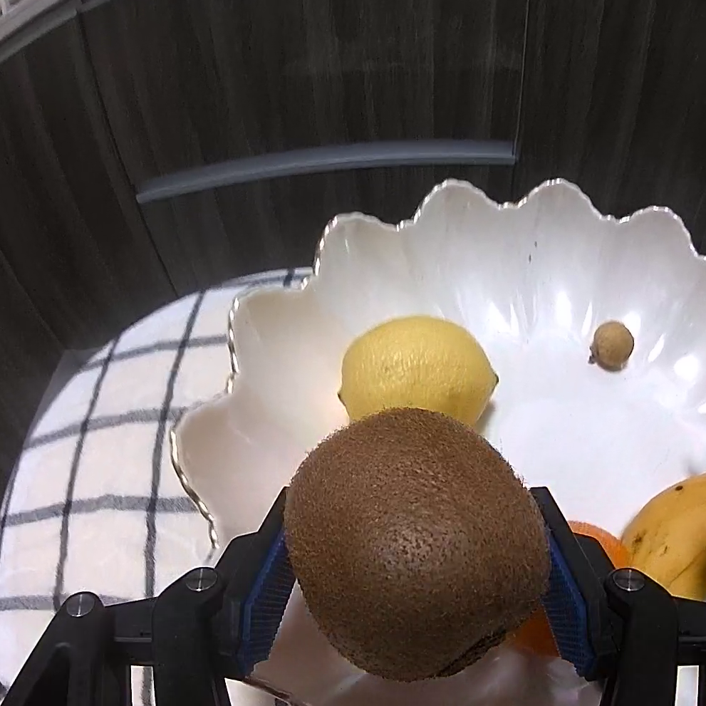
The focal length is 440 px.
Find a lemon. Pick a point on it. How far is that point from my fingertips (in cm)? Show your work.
Where the fingertips would meet: pixel (413, 496), depth ≈ 13.1 cm
Lemon: pixel (424, 363), depth ≈ 15.9 cm
Ahead = object depth − fingertip depth = 15.9 − 13.1 = 2.8 cm
Right of the fingertips ≈ 0.4 cm
Down from the fingertips ≈ -4.2 cm
Total distance = √(ahead² + right² + down²) = √(2.8² + 0.4² + (-4.2)²) = 5.1 cm
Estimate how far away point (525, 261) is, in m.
0.234
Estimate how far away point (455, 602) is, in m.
0.069
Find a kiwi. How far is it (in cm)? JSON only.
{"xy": [412, 533], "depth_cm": 7.3}
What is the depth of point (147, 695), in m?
0.125
